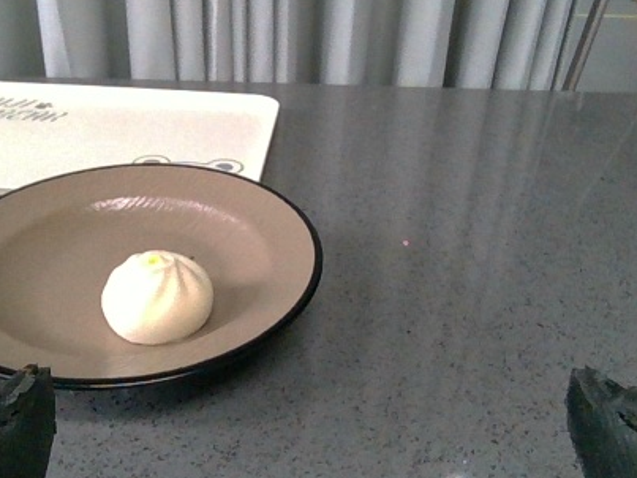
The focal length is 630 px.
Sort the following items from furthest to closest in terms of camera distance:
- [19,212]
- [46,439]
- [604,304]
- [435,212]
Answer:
[435,212] > [604,304] > [19,212] > [46,439]

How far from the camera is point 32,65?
79.5 centimetres

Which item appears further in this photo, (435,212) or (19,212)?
(435,212)

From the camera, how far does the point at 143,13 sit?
2.402ft

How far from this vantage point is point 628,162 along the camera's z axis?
628 mm

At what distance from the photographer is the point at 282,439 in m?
0.298

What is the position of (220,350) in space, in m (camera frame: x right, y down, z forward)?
(-0.044, 0.050, 0.278)

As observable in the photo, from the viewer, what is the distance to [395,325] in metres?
0.383

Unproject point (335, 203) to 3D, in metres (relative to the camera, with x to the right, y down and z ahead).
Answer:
(0.013, -0.029, 0.516)

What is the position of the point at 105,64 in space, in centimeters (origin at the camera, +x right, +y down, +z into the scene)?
(-27.5, -22.6, 78.8)

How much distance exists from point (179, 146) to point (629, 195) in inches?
15.75

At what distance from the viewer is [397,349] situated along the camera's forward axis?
1.194ft

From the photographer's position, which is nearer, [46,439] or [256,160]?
[46,439]

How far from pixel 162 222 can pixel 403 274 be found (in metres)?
0.167

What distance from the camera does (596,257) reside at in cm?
46.8

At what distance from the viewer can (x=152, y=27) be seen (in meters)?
0.742

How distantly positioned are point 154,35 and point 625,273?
0.570 m

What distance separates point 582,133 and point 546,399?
0.425 metres

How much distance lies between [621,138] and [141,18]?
54.9 centimetres

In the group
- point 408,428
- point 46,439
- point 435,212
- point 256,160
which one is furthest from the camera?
point 256,160

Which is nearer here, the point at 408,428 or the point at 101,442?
the point at 101,442

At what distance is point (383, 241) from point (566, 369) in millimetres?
156

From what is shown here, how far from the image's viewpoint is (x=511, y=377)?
1.152 feet
